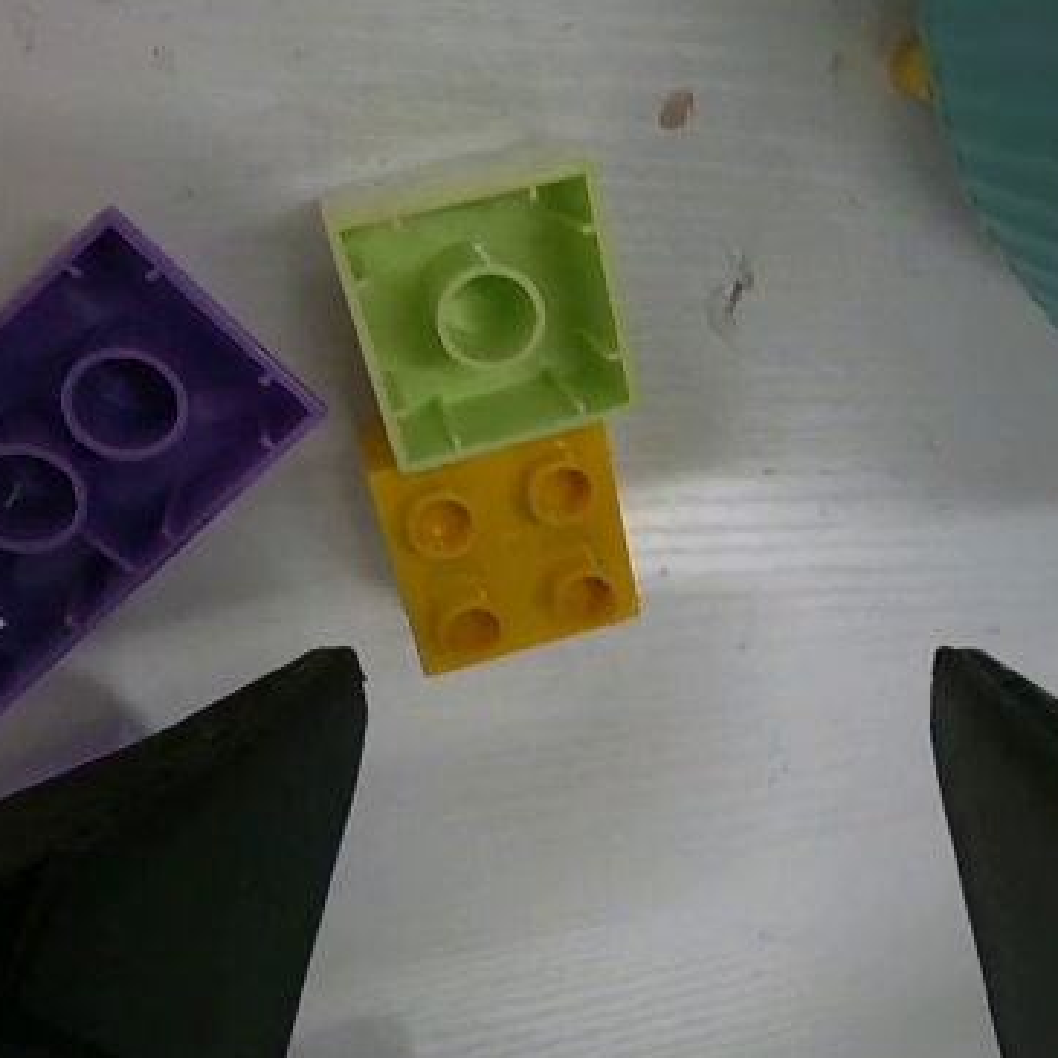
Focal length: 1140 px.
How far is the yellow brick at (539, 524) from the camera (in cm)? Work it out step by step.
Actual size ≈ 3.1 cm
Edge pixels: (390, 553), (621, 509)
Size in pixels = √((621 − 390)² + (553 − 509)²) = 235 px
Distance from the camera = focal length × actual size ÷ size in pixels = 1140 × 3.1 ÷ 235 = 15.0 cm
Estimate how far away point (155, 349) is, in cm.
12.7
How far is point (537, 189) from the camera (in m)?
0.133
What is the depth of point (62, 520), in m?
0.131
